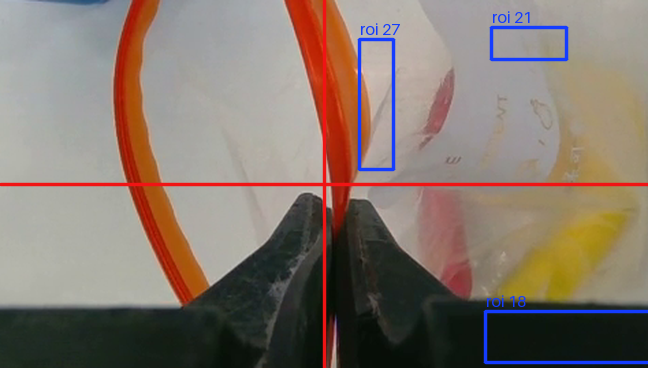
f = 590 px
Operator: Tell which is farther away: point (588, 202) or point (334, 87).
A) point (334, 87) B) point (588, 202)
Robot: B)
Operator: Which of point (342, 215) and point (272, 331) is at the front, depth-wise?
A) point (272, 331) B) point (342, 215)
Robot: A)
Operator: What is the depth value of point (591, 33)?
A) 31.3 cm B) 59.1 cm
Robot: A)
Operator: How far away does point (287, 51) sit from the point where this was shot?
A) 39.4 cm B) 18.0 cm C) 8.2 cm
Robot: A)
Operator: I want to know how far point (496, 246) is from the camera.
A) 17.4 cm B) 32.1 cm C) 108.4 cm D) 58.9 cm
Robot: B)
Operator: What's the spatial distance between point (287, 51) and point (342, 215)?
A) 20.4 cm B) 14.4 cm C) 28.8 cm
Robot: C)
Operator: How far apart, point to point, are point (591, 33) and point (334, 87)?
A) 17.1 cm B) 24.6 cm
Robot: B)
